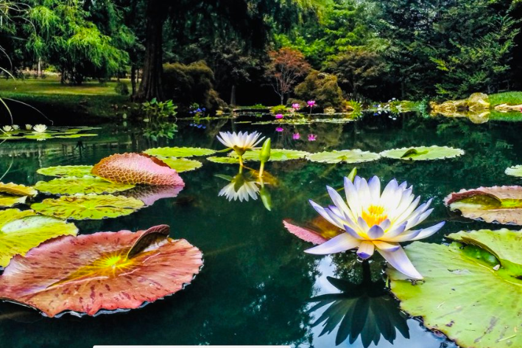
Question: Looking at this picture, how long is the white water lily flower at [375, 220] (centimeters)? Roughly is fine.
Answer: about 15 cm

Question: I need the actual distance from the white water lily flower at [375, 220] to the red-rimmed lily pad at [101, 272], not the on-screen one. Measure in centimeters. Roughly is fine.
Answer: about 32 cm

